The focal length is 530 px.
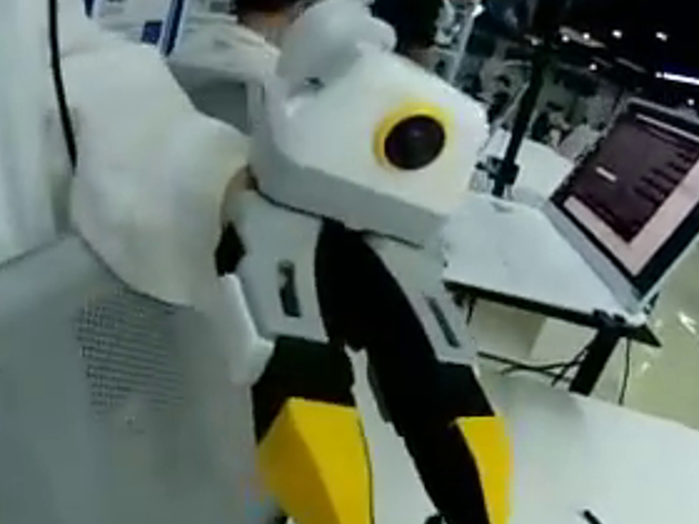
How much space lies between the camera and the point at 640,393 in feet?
7.058

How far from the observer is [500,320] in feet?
6.788

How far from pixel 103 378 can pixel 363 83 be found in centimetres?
17.8

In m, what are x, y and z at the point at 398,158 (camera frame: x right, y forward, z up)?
(0.016, 0.183, 0.037)

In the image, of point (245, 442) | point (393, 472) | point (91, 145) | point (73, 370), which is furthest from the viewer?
point (393, 472)

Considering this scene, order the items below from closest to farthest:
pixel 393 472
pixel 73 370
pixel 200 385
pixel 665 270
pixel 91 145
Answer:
1. pixel 73 370
2. pixel 91 145
3. pixel 200 385
4. pixel 393 472
5. pixel 665 270

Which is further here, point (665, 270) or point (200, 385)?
point (665, 270)

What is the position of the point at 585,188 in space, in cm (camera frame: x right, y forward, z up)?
(33.4, 71.0, 12.1)

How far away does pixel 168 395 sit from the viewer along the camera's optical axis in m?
0.277

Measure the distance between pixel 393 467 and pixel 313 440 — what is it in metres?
0.334

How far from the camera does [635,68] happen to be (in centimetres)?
399.9

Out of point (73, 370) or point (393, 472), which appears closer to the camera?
point (73, 370)

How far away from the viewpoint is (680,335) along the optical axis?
2.961 metres

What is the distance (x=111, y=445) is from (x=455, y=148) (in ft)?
0.679

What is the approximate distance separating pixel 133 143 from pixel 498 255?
0.421 metres

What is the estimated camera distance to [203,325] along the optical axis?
0.312 m

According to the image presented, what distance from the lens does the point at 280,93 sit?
0.181 metres

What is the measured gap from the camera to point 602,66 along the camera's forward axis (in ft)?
13.871

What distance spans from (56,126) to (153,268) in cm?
10.5

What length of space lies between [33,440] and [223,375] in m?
0.148

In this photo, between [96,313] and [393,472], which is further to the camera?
[393,472]

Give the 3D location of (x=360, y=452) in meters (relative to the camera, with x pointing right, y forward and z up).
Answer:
(0.002, 0.133, -0.050)

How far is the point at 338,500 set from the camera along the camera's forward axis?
0.400 ft
